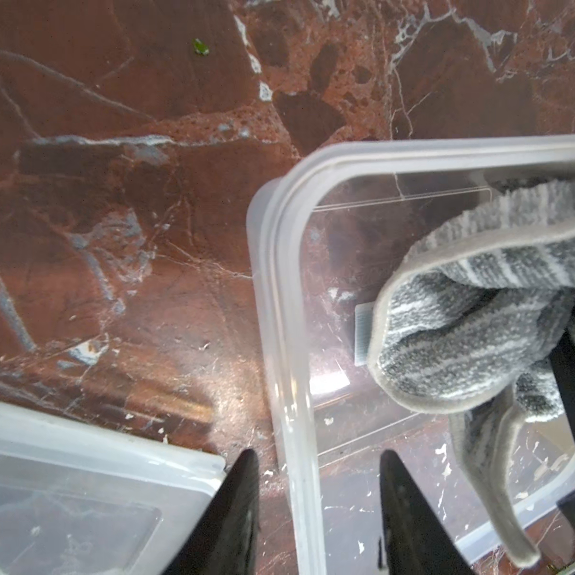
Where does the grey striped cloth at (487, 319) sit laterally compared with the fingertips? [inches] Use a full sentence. The arm's lateral step to align the jaws with the grey striped cloth at (487, 319) is 2.7 inches right.
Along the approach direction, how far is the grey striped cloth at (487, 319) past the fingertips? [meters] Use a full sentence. Measured along the approach axis, the fingertips are short of the grey striped cloth at (487, 319) by 0.050 meters.
